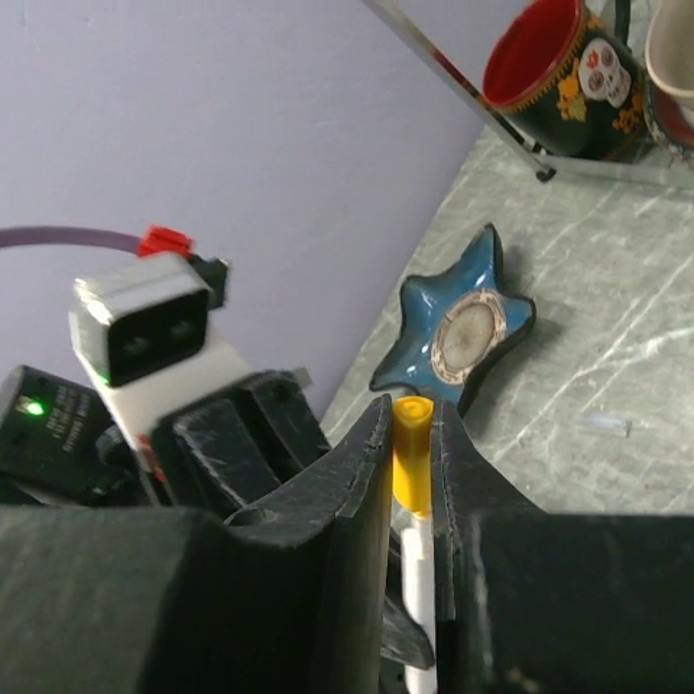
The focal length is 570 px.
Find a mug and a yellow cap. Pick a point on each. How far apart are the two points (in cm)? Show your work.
Mug: pixel (561, 78), depth ≈ 43.8 cm
Yellow cap: pixel (414, 411), depth ≈ 14.2 cm
Offset in the image plane ≈ 24.6 cm
Depth offset = 43.8 - 14.2 = 29.6 cm
Distance = √(offset in the image plane² + depth offset²) = √(24.6² + 29.6²) = 38.5 cm
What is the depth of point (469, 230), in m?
0.672
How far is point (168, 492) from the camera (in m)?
0.217
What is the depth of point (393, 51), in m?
0.691
